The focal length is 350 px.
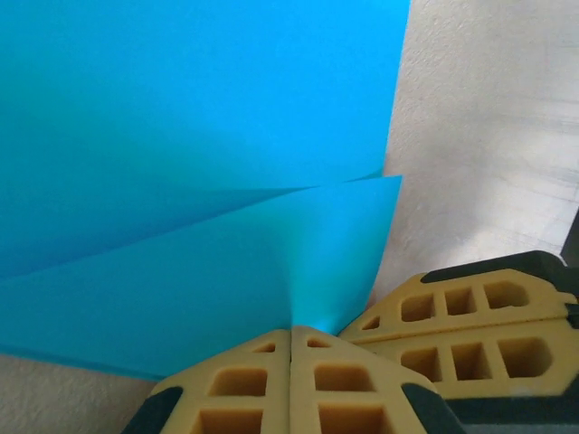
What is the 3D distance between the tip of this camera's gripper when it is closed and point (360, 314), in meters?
0.032

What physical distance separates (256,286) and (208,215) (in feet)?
0.071

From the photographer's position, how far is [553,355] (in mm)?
79

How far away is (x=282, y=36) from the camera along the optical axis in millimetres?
61

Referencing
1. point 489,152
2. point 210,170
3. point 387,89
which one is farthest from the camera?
point 489,152

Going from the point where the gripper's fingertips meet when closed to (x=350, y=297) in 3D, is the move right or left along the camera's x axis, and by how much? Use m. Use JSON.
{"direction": "right", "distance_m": 0.019}

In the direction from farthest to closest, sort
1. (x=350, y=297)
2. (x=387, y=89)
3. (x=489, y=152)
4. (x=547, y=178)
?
(x=547, y=178)
(x=489, y=152)
(x=350, y=297)
(x=387, y=89)

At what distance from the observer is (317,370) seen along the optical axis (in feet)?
0.232

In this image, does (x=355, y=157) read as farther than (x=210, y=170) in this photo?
Yes

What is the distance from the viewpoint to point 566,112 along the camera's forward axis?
0.215 metres

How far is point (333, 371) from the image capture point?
0.072m

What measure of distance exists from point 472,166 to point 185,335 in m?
0.128

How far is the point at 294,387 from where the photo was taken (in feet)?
0.206

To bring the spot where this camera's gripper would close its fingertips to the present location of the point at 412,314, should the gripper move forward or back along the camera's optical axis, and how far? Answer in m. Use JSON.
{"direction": "forward", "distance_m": 0.020}

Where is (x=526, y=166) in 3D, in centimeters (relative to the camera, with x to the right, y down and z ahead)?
(13.5, -2.7, 19.5)

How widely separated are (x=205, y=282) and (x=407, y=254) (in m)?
0.085

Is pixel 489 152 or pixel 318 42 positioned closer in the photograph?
pixel 318 42

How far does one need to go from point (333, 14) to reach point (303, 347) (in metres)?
0.069

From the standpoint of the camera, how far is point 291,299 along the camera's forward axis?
0.086m

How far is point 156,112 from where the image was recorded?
52mm

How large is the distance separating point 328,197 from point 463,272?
58 mm

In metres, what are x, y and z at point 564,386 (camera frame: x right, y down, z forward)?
(0.058, 0.036, 0.073)

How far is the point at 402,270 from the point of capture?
5.09 inches

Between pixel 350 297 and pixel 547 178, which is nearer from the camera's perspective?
pixel 350 297

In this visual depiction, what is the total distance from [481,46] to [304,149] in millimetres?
85

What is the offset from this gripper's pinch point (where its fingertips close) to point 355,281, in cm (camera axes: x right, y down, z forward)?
(2.0, -1.5, 1.0)

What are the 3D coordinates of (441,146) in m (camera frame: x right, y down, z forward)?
(0.052, -0.023, 0.118)
